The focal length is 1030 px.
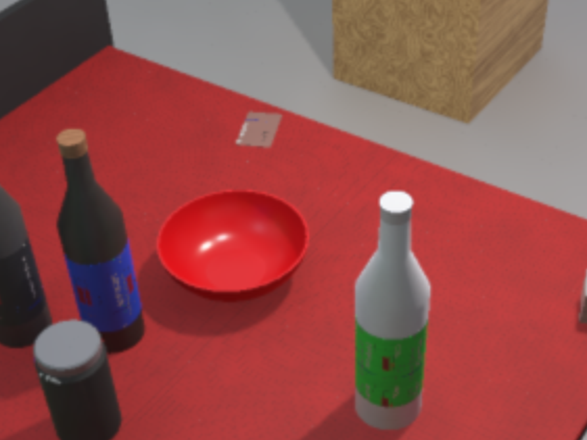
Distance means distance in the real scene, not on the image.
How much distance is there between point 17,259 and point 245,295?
275 mm

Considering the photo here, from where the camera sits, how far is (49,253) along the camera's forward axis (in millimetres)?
1397

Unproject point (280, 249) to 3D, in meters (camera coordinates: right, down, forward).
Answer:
(-0.017, 0.039, 1.365)

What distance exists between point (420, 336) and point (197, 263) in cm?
39.5

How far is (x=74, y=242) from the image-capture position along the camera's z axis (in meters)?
1.135

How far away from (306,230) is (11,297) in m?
0.377

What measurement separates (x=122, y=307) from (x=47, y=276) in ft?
0.657

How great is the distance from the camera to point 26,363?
1244mm

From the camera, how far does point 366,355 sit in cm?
108.5

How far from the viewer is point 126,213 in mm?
1455

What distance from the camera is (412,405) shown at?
44.71 inches

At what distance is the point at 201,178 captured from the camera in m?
1.510

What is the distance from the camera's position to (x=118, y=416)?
3.757 ft

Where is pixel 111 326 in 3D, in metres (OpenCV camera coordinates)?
(-0.218, 0.128, 1.221)
